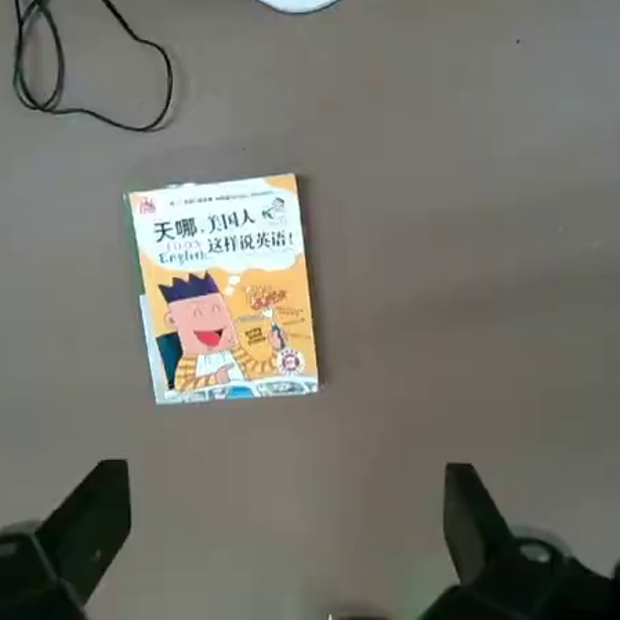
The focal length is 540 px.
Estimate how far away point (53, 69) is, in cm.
56.2
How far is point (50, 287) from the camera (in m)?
0.607
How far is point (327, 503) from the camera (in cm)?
65.3
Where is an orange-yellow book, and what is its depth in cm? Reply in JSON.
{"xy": [229, 289], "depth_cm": 57.5}
